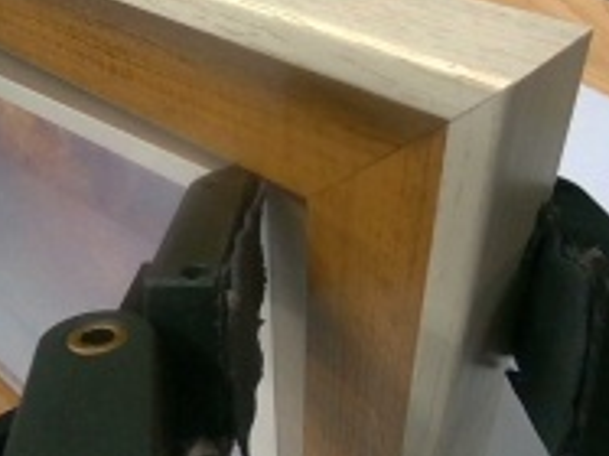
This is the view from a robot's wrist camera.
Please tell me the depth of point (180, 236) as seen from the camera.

77 mm

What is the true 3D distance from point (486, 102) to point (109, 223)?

103 mm

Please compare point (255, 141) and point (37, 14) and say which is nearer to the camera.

Point (255, 141)

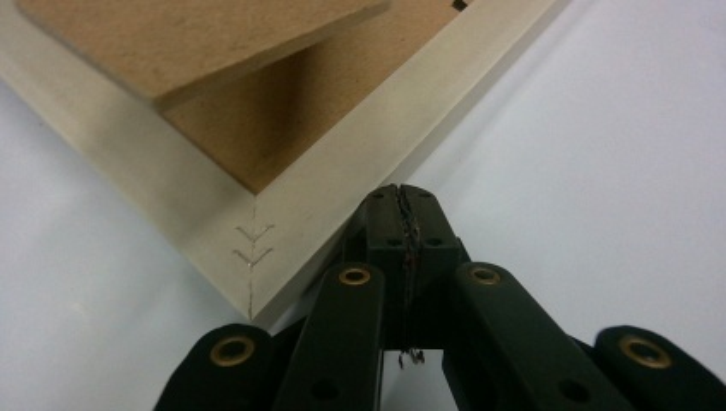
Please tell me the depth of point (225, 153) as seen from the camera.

128 mm

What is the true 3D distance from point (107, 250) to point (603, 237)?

167 mm

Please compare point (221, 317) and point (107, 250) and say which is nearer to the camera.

Point (221, 317)

